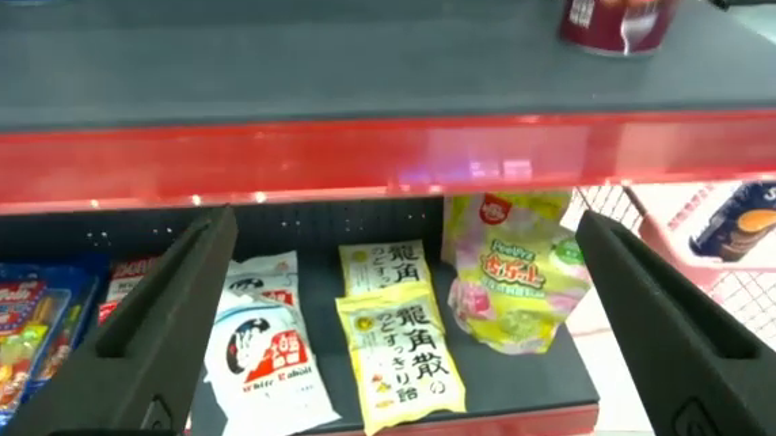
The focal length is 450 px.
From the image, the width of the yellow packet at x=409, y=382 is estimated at 12.0 centimeters.
